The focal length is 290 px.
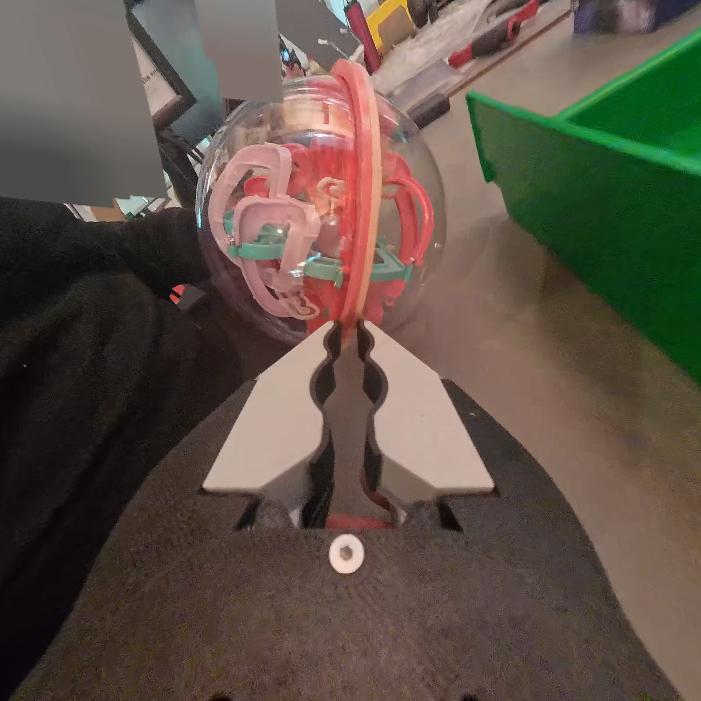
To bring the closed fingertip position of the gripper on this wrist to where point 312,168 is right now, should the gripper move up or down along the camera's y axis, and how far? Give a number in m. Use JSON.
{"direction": "up", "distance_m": 0.069}

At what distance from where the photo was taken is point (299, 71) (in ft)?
5.644

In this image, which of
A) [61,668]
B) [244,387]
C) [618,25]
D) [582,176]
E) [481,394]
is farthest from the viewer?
[618,25]

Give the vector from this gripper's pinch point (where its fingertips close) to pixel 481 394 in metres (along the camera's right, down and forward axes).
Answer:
(0.079, 0.042, 0.027)

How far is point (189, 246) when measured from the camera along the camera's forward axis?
1.160ft

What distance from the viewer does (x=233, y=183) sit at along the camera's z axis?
14.6 cm

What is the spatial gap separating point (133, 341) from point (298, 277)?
213 mm

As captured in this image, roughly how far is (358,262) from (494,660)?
0.118 m

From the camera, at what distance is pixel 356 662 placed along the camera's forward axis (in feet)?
0.128

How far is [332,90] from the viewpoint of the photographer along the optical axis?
13.7cm

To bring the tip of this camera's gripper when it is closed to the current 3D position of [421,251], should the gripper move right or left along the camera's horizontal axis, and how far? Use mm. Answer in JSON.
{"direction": "right", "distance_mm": 37}

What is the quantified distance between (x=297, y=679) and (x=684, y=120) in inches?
15.14

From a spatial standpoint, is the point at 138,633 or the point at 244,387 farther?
the point at 244,387

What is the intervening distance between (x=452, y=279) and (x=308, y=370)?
197 millimetres

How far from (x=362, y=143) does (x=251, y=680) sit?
153mm

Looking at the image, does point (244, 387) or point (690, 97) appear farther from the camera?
point (690, 97)

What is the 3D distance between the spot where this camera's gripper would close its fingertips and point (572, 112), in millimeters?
240

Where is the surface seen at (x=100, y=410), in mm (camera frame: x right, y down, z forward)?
(-190, 46, 225)

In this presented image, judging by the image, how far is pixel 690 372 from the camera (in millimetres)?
132

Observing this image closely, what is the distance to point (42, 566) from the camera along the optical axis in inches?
7.16

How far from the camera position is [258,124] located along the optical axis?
14.3 centimetres

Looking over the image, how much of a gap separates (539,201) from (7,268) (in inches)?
15.24

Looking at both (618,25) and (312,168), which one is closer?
(312,168)

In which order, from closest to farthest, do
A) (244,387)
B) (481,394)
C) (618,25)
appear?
(244,387), (481,394), (618,25)

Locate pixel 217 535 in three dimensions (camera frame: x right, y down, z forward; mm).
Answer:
(-25, 35, 55)

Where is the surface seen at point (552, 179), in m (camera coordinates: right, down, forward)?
(0.107, -0.091, 0.155)

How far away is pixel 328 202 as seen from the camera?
0.442 ft
